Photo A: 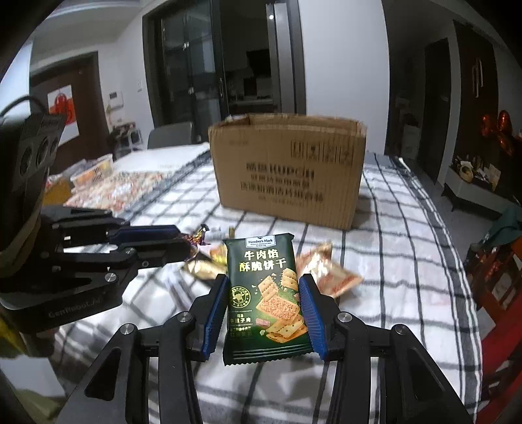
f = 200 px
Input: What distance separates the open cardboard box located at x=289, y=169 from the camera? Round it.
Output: 27 cm
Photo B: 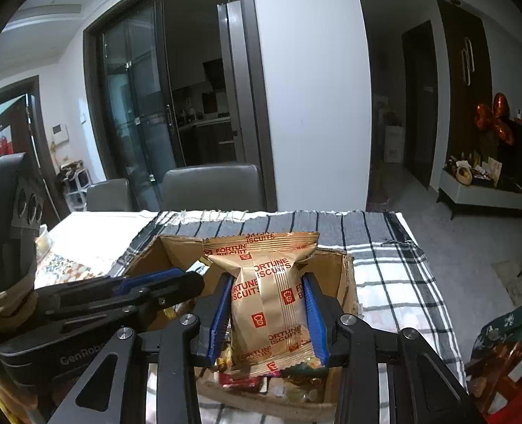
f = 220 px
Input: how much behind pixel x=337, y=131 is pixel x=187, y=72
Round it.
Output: 184 cm
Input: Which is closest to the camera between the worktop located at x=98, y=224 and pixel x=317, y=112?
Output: the worktop located at x=98, y=224
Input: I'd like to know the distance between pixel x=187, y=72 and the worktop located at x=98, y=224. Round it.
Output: 339 cm
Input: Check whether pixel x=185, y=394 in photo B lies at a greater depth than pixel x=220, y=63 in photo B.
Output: no
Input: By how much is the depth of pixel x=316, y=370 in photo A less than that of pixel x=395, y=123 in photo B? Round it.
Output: 251 cm
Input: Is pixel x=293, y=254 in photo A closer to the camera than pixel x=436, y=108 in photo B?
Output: yes
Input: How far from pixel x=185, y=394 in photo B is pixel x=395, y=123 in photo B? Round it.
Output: 361 cm
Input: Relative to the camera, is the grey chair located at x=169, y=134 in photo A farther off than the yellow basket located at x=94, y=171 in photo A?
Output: yes
